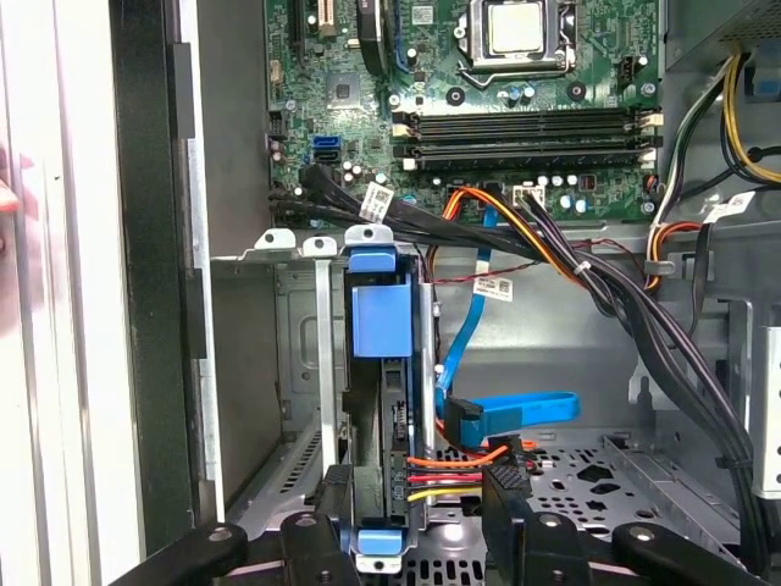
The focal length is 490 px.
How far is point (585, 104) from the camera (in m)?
0.302
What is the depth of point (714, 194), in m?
0.307
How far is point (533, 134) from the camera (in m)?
0.298
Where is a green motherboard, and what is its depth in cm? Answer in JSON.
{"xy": [323, 90], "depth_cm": 31.2}
